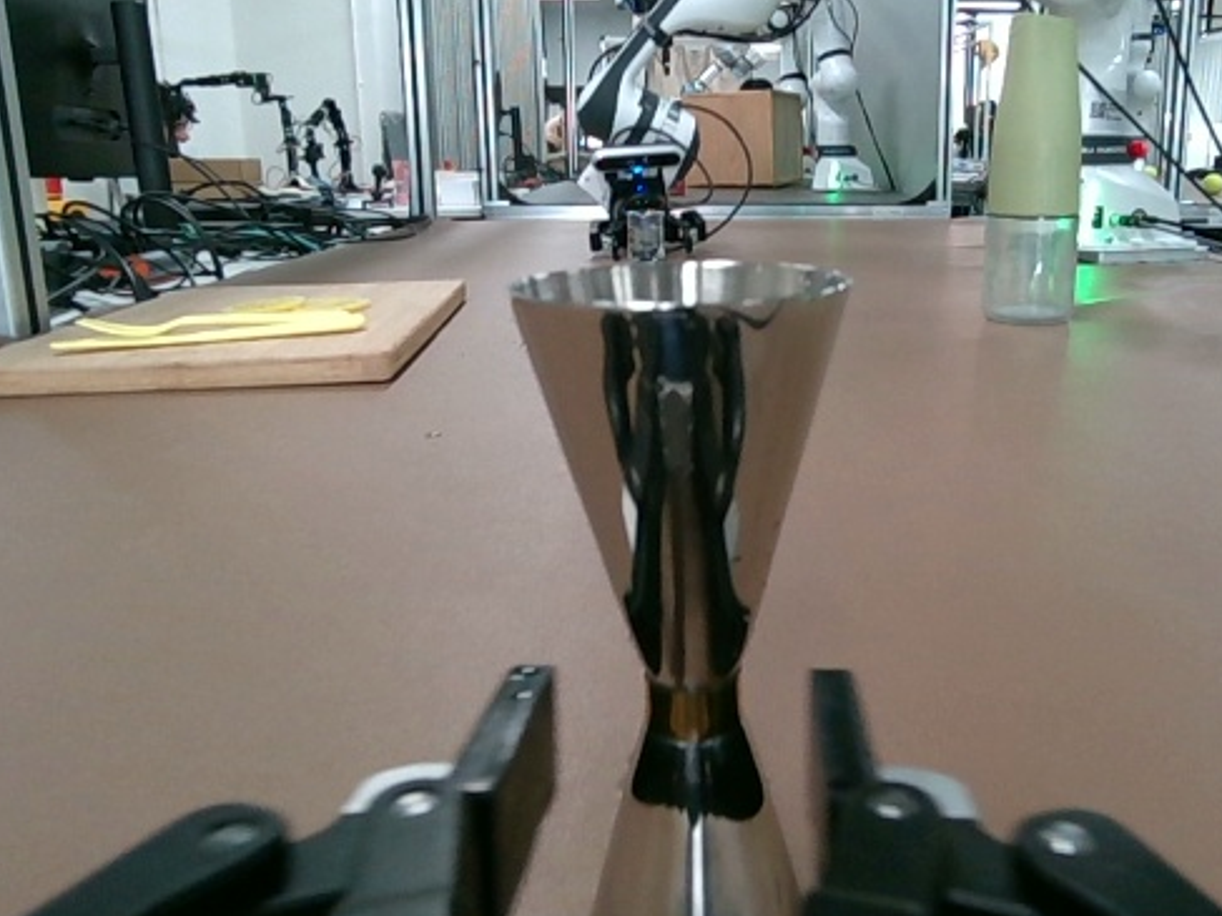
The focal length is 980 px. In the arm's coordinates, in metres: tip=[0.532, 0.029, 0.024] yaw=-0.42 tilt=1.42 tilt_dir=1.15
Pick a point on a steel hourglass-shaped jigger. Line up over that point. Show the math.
Steel hourglass-shaped jigger: at (683, 468)
Spot straight below the gripper: (688, 908)
Offset right in the image ≈ 0.004 m
Offset up in the image ≈ -0.027 m (as if seen from straight overhead; perspective puts the point's pixel above the landing spot)
Image right, in the arm's axes = (cos(yaw), sin(yaw)) = (cos(-0.42), sin(-0.42)) = (0.913, -0.408)
Image up, in the arm's axes = (-sin(yaw), cos(yaw)) = (0.408, 0.913)
Move = offset right × image right + offset up × image up = 0.004 × (0.913, -0.408) + (-0.027) × (0.408, 0.913) = (-0.007, -0.026) m
Goal = tip + move = (0.532, 0.029) + (-0.007, -0.026) = (0.525, 0.003) m
Distance to move = √((-0.007)² + (-0.026)²) = 0.027 m
Lined up already (within 0.02 m)? 0.027 ≥ 0.02, so no
